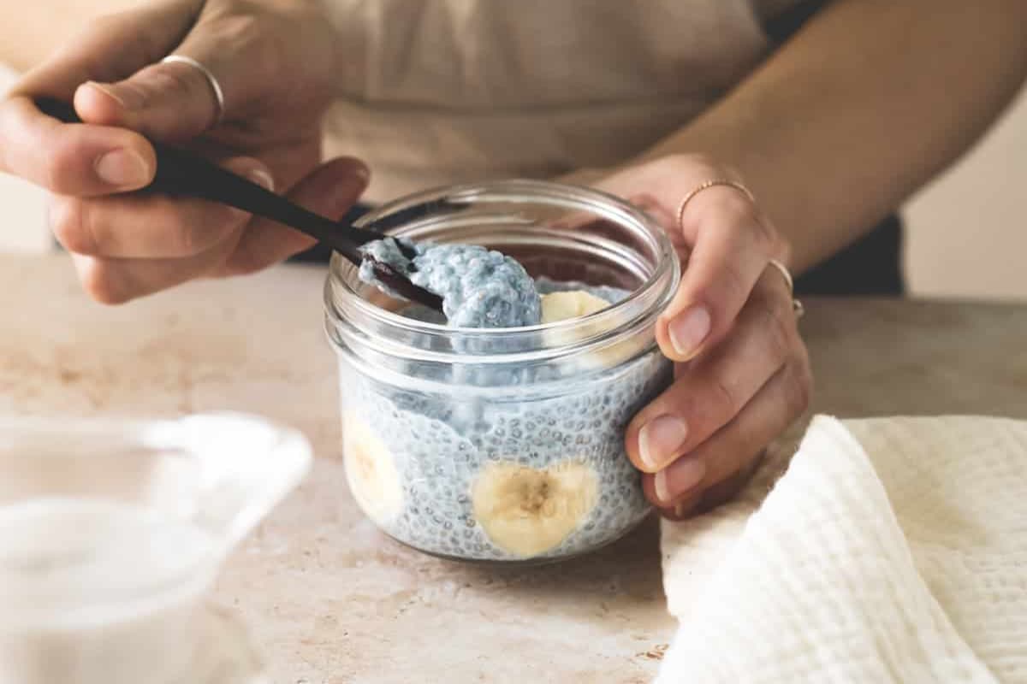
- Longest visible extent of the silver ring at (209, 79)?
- about 0.8 inches
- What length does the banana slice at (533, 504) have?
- about 1.2 inches
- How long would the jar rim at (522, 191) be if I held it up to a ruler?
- about 3.6 inches
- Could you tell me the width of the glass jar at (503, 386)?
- about 3.7 inches
